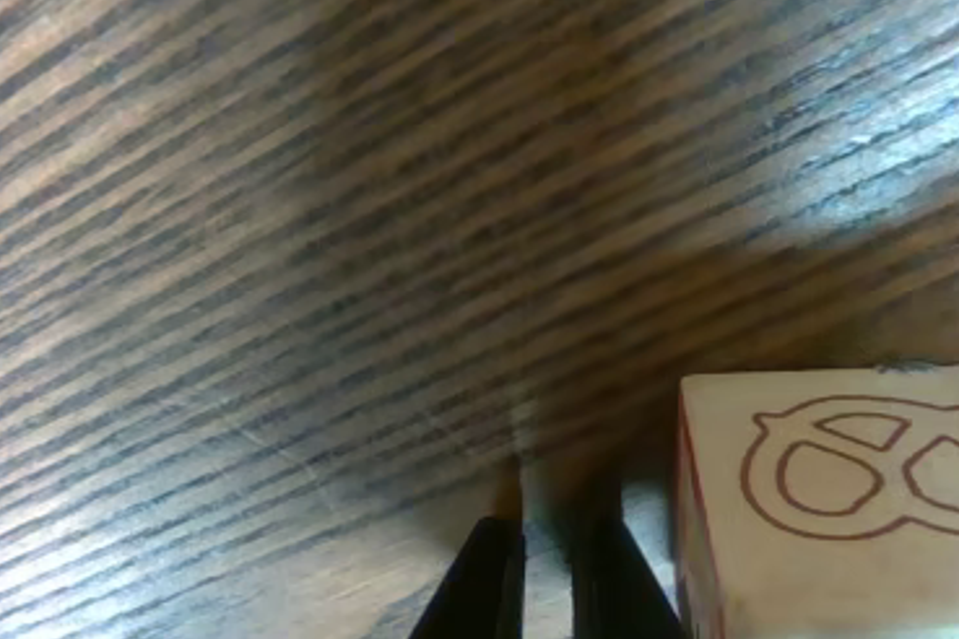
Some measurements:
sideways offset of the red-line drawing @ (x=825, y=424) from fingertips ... 0.03 metres to the right
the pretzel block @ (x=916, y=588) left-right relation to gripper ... Right
